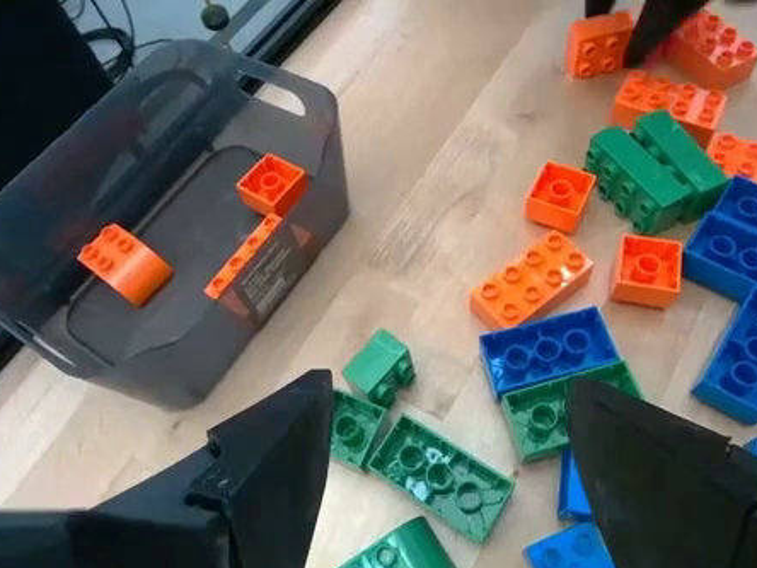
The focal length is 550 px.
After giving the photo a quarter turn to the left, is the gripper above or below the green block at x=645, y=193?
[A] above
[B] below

B

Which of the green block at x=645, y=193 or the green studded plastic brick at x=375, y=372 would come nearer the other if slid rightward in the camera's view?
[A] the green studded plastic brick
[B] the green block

A

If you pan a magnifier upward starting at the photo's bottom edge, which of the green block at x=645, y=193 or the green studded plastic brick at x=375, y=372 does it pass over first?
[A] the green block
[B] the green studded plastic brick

B

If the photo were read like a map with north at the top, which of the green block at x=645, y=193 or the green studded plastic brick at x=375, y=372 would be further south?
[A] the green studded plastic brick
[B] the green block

A

